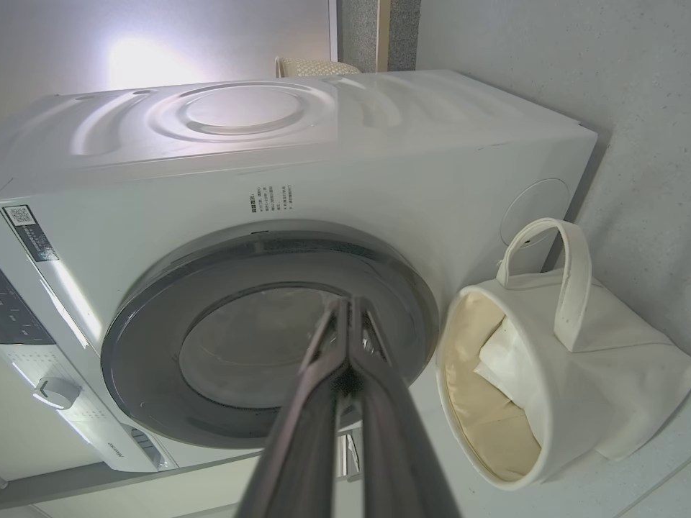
### What depth does the camera see the point at (x=178, y=346) at? (Unit: centimeters)
50.7

### At what distance from the camera does the point at (x=217, y=32) appear? (Unit: centimeters)
105.4

### At what distance from the camera does the point at (x=656, y=86) appear? (Unit: centimeters)
39.7

### How far does the camera sit from the point at (x=70, y=116)? (Unit: centimeters)
48.8

### If I drew a straight line from the point at (x=178, y=346) to the point at (x=656, y=86), how long would it be? (Unit: centimeters)
70.5

### What's the depth to the point at (x=26, y=179)? (Unit: centimeters)
34.8

